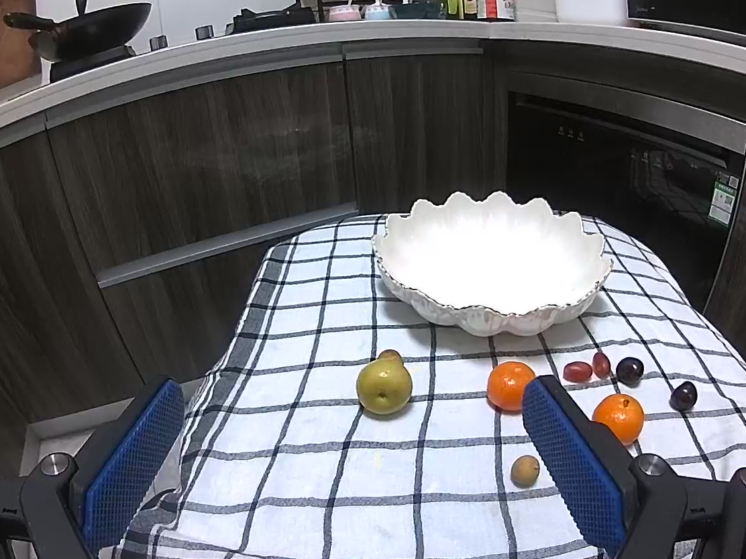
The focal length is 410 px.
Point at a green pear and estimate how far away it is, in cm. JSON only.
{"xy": [385, 387], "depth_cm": 32.6}
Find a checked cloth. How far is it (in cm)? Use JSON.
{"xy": [323, 476], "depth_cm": 28.9}
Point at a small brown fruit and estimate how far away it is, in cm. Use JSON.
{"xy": [524, 470], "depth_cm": 25.3}
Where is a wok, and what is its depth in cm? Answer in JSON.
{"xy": [88, 27], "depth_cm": 64.3}
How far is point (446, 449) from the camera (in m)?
0.300
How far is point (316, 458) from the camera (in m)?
0.304
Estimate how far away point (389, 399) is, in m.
0.327
